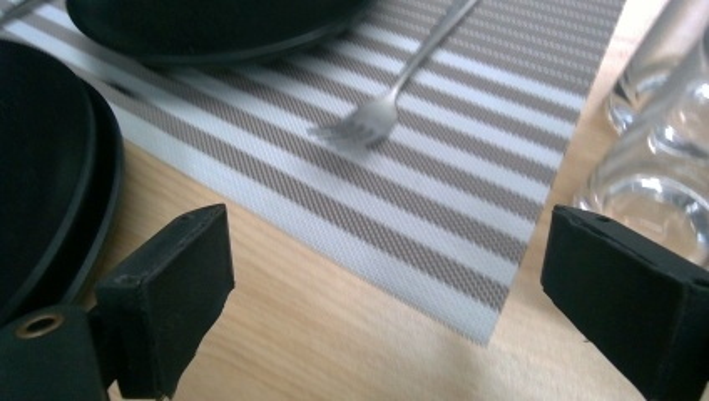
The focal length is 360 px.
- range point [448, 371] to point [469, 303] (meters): 0.027
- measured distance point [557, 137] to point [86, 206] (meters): 0.215
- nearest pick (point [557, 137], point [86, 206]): point [86, 206]
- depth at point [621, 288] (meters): 0.071
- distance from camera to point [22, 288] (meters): 0.118
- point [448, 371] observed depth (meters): 0.133
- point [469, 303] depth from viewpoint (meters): 0.145
